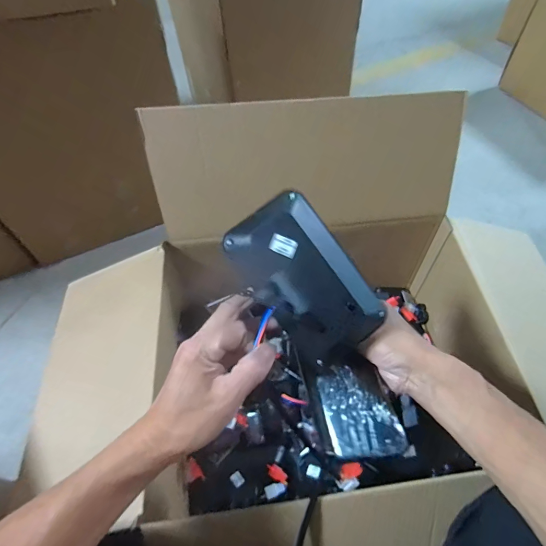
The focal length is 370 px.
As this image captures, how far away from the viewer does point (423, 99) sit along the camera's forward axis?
1.845ft

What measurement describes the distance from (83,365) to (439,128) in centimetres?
68.4

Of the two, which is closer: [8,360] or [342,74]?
[8,360]

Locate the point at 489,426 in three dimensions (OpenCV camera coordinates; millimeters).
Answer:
(194, 137, 312)

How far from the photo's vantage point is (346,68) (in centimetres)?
113.3

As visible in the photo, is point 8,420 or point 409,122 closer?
point 409,122

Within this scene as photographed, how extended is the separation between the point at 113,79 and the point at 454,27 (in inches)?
82.40

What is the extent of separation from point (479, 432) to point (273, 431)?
424mm

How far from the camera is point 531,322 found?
635mm

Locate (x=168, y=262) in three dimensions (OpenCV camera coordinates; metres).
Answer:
(-0.179, -0.018, 0.664)

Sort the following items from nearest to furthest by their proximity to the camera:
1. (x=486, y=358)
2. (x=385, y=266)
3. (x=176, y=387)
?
(x=176, y=387) → (x=486, y=358) → (x=385, y=266)

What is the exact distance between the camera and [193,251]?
2.181 ft

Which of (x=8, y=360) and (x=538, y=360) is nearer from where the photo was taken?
(x=538, y=360)

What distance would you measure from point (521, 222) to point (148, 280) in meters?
1.108

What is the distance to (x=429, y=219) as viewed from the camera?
676 mm

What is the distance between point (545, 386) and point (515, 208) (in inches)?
30.20

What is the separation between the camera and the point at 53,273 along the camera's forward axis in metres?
1.124

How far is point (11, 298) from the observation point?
1.110 meters

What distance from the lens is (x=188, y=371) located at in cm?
29.8

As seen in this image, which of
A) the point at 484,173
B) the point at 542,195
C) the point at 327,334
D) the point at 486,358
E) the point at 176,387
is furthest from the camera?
the point at 484,173

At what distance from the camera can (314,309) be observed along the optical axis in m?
0.332

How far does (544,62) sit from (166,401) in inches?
70.45

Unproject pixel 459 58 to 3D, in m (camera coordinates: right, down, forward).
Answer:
(0.933, -1.071, 1.794)
